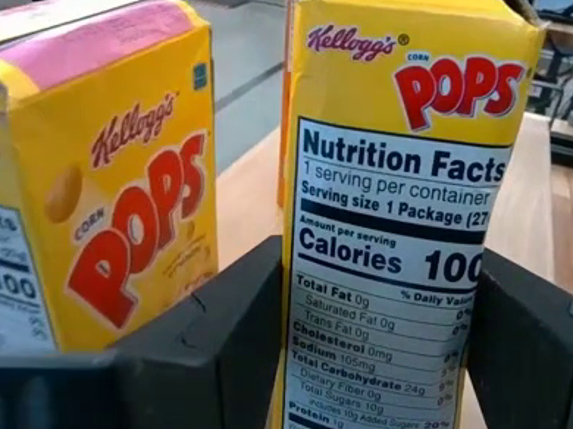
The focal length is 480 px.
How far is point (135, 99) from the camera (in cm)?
11.2
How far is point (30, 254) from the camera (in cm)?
9.2
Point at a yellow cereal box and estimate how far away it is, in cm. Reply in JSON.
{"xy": [416, 38], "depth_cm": 6.9}
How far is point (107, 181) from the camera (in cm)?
10.8
